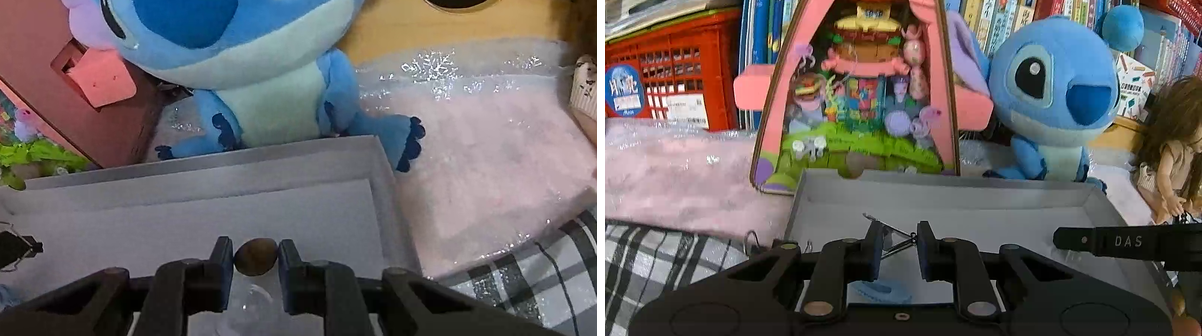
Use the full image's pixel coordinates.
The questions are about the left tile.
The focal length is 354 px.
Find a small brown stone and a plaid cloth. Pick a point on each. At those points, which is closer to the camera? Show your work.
Small brown stone: pixel (255, 256), depth: about 17.1 cm
Plaid cloth: pixel (543, 286), depth: about 11.6 cm
Depths: 11.6 < 17.1
Closer: plaid cloth
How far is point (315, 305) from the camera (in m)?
0.088
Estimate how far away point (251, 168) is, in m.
0.198
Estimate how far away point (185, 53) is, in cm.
15.1
